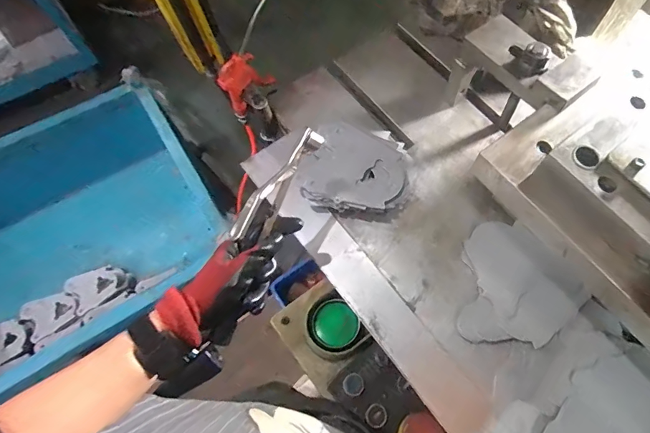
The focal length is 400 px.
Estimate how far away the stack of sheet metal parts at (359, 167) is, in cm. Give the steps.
Opposite edges: (297, 170), (408, 169)
Real span ≈ 17.3 cm
Span in the image = √((408 - 297)² + (170 - 169)²) = 111 px
Depth = focal length · real span / span in the image = 400 · 17.3 / 111 = 62.3 cm
